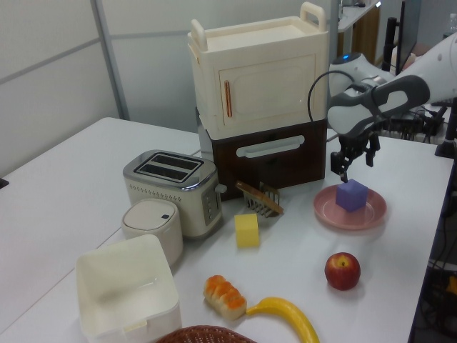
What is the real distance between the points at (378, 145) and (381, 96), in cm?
37.6
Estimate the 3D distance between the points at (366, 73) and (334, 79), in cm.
7.7
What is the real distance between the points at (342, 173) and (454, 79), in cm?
46.8
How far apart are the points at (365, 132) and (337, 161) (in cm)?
10.2
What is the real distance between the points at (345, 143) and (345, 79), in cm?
18.9
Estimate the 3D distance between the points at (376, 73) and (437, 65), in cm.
22.3
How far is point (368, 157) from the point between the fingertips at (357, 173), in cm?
5.2
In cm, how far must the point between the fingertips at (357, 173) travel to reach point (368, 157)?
5.3
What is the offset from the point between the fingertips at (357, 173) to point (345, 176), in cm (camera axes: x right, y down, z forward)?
-4.3, 1.0, -3.3
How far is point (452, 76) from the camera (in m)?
0.73
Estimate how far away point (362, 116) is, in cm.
89.2
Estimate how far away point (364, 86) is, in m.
0.94
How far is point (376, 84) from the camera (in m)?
0.94
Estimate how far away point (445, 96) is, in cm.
76.9
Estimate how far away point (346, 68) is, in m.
0.98
